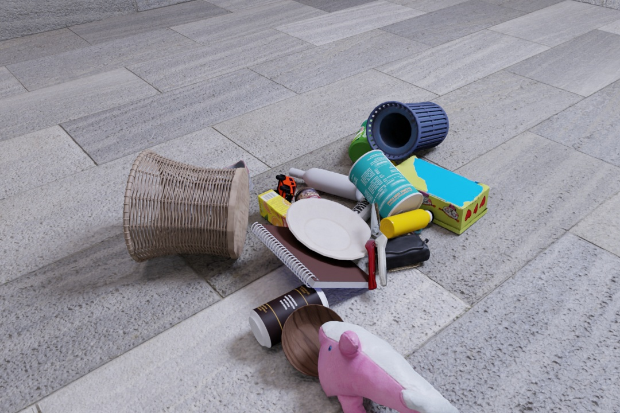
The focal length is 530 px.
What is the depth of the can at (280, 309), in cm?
92.7
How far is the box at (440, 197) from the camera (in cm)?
122.1
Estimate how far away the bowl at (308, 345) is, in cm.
88.2
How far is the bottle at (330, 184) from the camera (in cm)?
128.7
